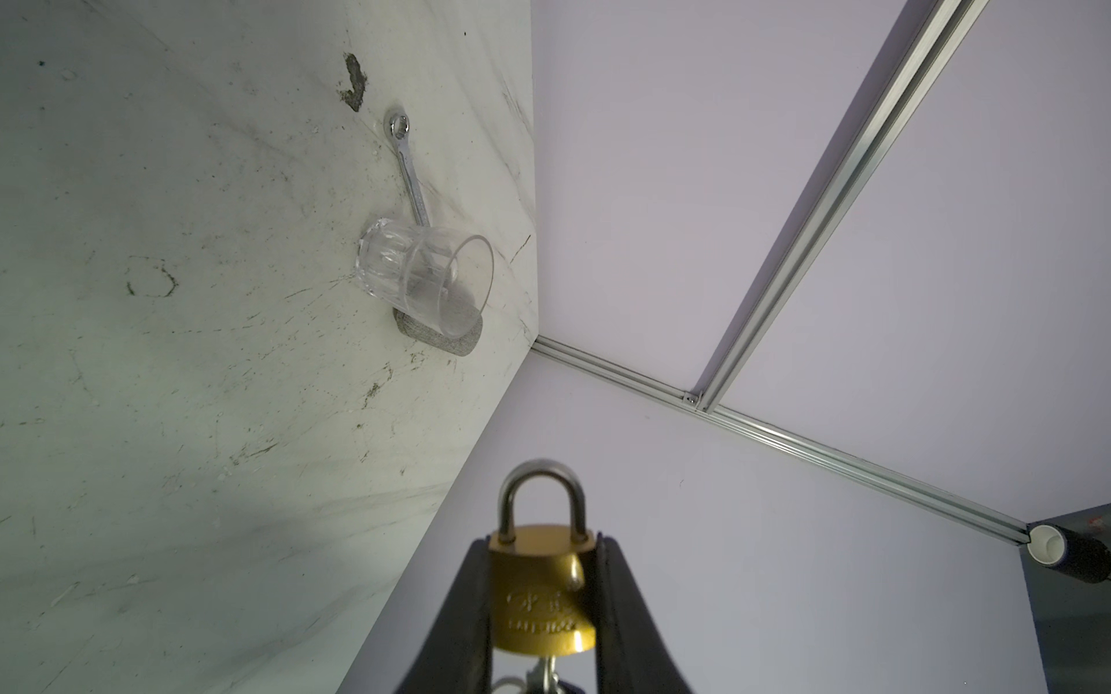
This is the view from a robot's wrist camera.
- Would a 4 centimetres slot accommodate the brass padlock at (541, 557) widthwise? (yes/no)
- Yes
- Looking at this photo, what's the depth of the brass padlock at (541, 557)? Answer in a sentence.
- Along the camera's viewing axis, the brass padlock at (541, 557) is 8.1 centimetres out.
